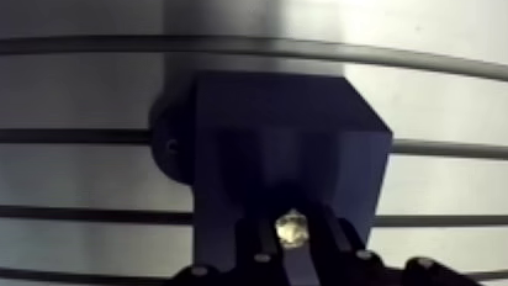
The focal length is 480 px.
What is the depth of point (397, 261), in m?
0.287
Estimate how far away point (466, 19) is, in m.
0.211
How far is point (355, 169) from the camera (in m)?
0.176
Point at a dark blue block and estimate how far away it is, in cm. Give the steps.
Location: (291, 134)
Opposite edges: (194, 171), (384, 171)
Span in pixels = 384 − 194 = 190 px
Real span ≈ 7.4 cm
Depth = focal length × real span ÷ span in pixels = 480 × 7.4 ÷ 190 = 18.7 cm
